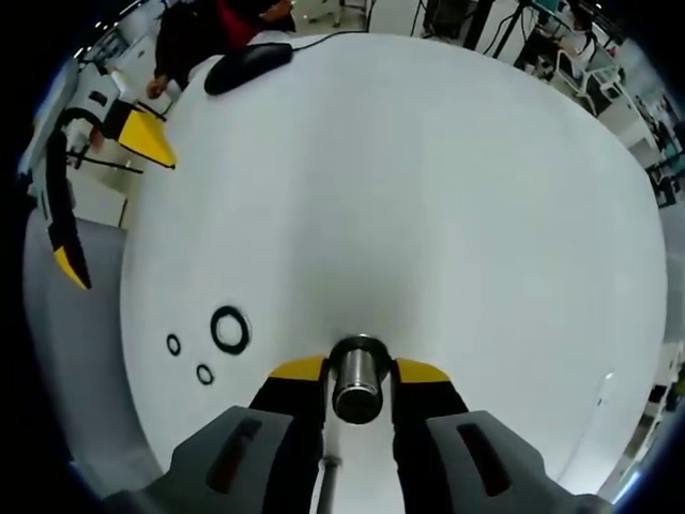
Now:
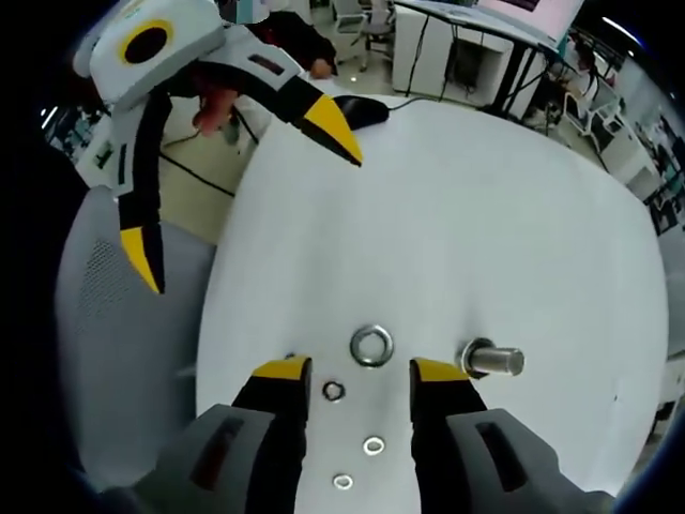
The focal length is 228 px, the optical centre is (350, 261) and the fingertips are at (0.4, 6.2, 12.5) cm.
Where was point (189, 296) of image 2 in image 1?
[109, 281]
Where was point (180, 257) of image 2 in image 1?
[97, 250]
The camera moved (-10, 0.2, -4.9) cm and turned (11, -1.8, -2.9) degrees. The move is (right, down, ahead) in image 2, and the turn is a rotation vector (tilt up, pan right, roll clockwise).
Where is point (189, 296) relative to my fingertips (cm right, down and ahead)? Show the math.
Same point in image 1: (109, 281)
Lens distortion: too large to triangulate
Depth by eye ≈ 19.7 cm
Right of the camera ≈ -17.1 cm
Down from the camera ≈ 3.6 cm
From the fingertips = (right, down, depth) - fingertips = (-17.1, 3.6, 19.7) - (0.4, 6.2, 12.5) = (-17.5, -2.6, 7.2) cm
Between the fingers? no
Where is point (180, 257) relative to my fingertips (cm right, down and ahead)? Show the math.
Same point in image 1: (97, 250)
Lens distortion: too large to triangulate
Depth by eye ≈ 18.6 cm
Right of the camera ≈ -17.5 cm
Down from the camera ≈ -0.5 cm
From the fingertips = (right, down, depth) - fingertips = (-17.5, -0.5, 18.6) - (0.4, 6.2, 12.5) = (-17.9, -6.7, 6.1) cm
Between the fingers? no
